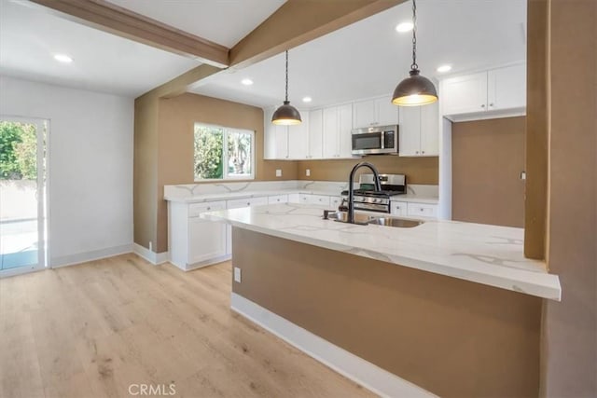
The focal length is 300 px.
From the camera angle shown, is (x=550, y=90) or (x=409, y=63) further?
(x=409, y=63)

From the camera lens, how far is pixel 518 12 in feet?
7.01

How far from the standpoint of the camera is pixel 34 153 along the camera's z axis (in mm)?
3842

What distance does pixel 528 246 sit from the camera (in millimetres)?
1283

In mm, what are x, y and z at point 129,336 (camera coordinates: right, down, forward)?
(-1337, 1090, 2355)

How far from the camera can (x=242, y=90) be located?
427cm

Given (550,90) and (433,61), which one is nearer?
(550,90)

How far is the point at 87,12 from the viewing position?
1.97 metres

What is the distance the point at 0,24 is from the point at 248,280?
281cm

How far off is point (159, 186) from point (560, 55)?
13.8 ft

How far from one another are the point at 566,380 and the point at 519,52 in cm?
298

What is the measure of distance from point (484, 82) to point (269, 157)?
3417mm

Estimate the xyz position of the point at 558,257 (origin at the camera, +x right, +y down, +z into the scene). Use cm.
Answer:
(92, 21, 106)

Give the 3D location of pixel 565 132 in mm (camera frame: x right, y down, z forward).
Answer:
(918, -227, 1024)

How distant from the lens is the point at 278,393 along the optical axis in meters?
1.76

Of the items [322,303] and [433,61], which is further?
[433,61]

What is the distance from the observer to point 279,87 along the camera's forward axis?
13.2 ft

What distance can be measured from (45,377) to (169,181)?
8.95 feet

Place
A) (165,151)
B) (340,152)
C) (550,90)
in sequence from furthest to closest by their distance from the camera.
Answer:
(340,152) > (165,151) > (550,90)

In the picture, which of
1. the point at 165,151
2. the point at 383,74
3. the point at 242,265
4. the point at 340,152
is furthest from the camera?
the point at 340,152

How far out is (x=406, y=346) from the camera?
163 centimetres

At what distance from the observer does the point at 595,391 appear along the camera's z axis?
1.01 m

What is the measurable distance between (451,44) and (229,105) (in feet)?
11.1
